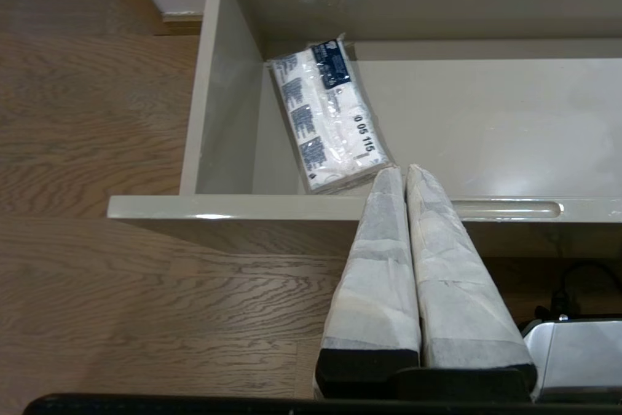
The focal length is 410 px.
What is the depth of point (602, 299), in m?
0.844
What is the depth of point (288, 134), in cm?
54.1
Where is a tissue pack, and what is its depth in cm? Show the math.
Location: (326, 114)
Edges: (305, 50), (353, 186)
Apparent size = sqrt((353 - 305)**2 + (186 - 50)**2) = 144 px
True size ~ 19.4 cm
Depth = focal length * true size / apparent size = 410 * 19.4 / 144 = 55.2 cm
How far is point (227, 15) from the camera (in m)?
0.440
